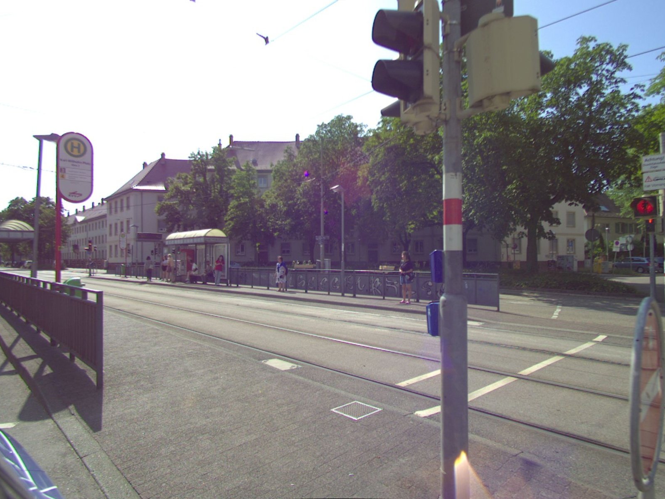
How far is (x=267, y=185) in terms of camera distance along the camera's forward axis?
57.0 meters

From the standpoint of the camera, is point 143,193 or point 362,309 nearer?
point 362,309

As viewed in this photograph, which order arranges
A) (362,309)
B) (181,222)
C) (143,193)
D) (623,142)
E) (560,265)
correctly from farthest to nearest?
(143,193)
(181,222)
(560,265)
(623,142)
(362,309)

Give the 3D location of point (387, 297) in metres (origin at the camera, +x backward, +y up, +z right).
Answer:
(-14.08, -1.60, 1.89)

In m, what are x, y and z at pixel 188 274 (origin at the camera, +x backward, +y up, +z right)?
(-25.14, -1.44, -8.61)

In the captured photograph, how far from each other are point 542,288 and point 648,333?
10913 millimetres

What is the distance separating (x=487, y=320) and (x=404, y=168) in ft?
57.3

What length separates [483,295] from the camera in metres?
11.3

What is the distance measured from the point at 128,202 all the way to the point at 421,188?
43.3m

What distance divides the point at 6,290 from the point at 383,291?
10898mm

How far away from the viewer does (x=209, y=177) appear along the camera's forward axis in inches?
2223

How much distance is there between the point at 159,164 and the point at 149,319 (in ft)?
178

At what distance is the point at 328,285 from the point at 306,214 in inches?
748

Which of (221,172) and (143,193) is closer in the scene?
(221,172)

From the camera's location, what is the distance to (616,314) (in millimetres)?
12070

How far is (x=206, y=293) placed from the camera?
19.5 m

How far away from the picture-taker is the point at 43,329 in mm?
7057

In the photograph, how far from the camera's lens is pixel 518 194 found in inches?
722

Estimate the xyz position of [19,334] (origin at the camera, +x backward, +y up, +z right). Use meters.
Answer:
(-7.67, -1.50, -5.66)

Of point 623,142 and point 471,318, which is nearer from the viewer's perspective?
point 471,318

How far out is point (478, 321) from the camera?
9423 mm

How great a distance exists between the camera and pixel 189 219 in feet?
166

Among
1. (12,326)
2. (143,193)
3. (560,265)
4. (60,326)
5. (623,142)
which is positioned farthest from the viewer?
(143,193)
